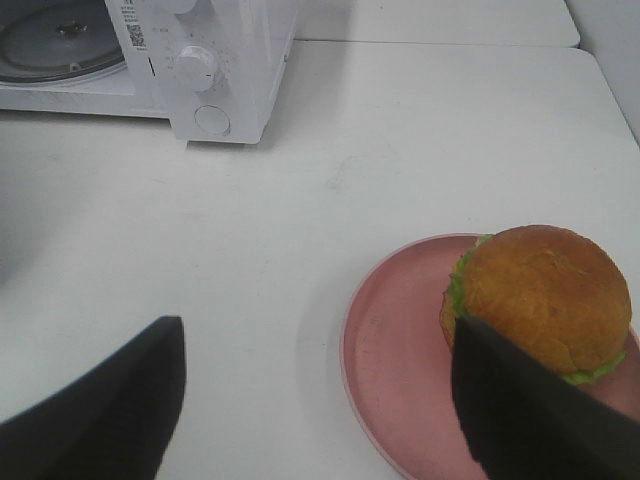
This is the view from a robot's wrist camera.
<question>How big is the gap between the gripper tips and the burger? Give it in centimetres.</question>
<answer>23cm</answer>
